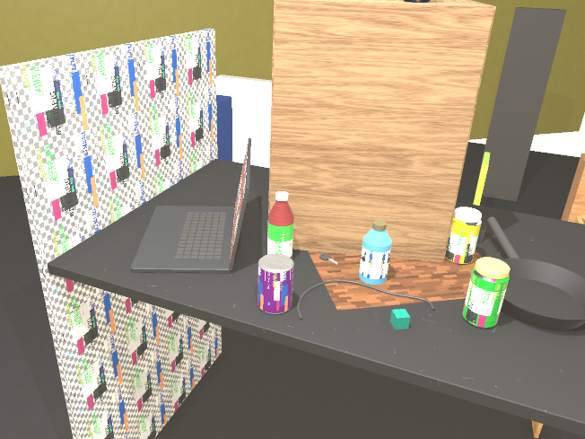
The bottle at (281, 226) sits one hundred twenty-two centimetres from the camera.
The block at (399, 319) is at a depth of one hundred five centimetres.
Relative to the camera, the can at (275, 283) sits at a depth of one hundred four centimetres.
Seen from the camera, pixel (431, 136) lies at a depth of one hundred seventeen centimetres.
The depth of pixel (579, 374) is ninety-seven centimetres.
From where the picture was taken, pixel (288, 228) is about one hundred twenty-two centimetres away.
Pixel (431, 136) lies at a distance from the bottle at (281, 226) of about forty centimetres.
